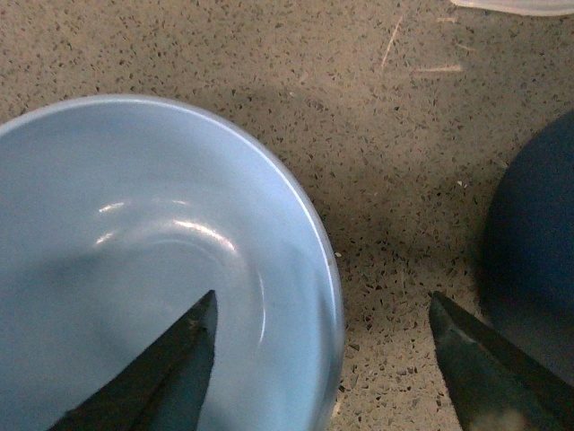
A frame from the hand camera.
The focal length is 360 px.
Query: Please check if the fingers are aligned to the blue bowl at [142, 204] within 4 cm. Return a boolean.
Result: False
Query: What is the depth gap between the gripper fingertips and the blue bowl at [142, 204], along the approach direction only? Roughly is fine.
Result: 5 cm.
